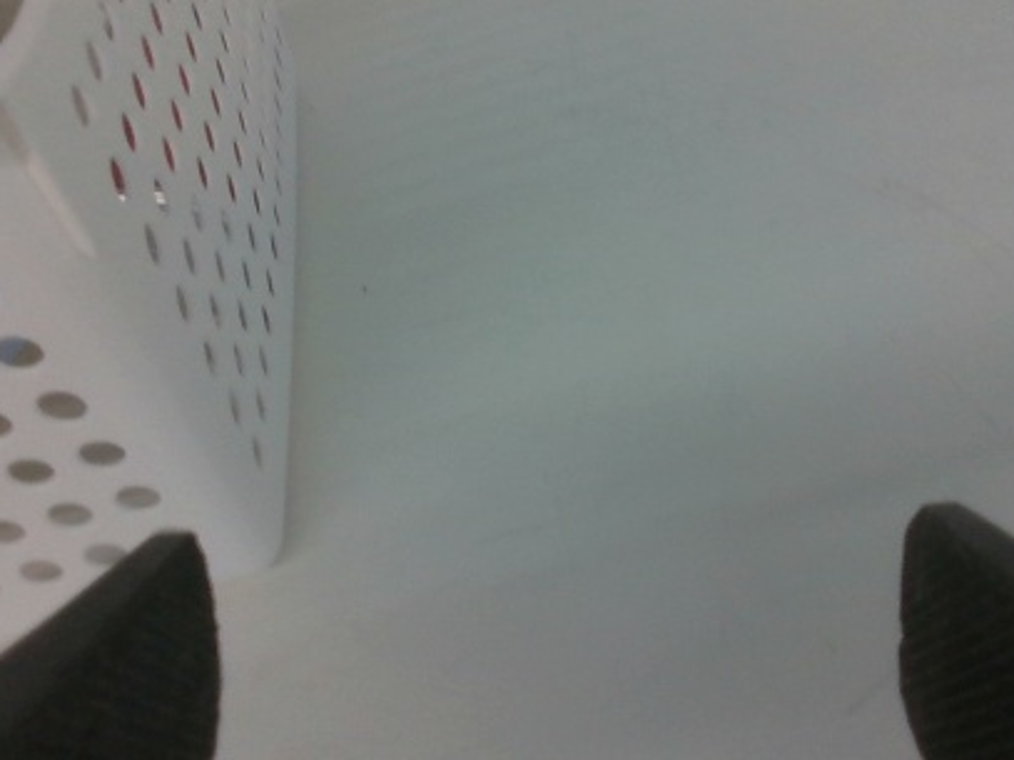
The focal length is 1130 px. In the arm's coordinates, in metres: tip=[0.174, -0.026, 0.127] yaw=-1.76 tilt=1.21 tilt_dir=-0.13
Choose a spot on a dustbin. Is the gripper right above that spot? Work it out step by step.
Dustbin: pixel (110, 160)
Going straight down, the gripper lands: below the picture
Error right in the picture ≈ -0.083 m
Error up in the picture ≈ 0.110 m
Picture right, in the arm's axes = (cos(yaw), sin(yaw)) = (cos(-1.76), sin(-1.76)) = (-0.188, -0.982)
Picture up, in the arm's axes = (-sin(yaw), cos(yaw)) = (0.982, -0.188)
Move = error right · picture right + error up · picture up = -0.083 · (-0.188, -0.982) + 0.110 · (0.982, -0.188) = (0.124, 0.061) m
New position = tip + move = (0.174, -0.026) + (0.124, 0.061) = (0.298, 0.035) m
Length of the move = √(0.124² + 0.061²) = 0.138 m
Lined up (within 0.02 m)? 0.138 ≥ 0.02, so no
